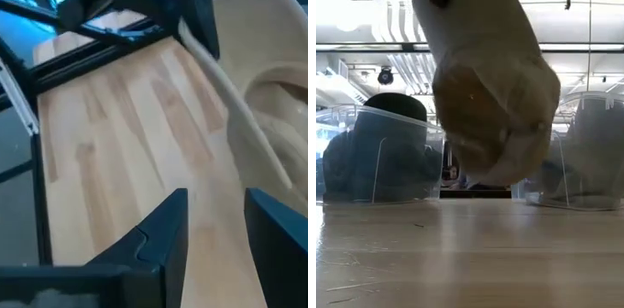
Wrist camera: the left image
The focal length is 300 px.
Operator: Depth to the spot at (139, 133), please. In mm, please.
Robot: I'd estimate 525 millimetres.
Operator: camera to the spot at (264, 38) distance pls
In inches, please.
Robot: Somewhere near 9.6 inches.
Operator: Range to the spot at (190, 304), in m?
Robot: Approximately 0.354 metres.
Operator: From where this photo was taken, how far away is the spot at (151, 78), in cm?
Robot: About 59.1 centimetres.
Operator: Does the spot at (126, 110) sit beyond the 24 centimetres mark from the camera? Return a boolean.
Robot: true
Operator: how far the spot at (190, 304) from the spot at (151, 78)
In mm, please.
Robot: roughly 408 millimetres
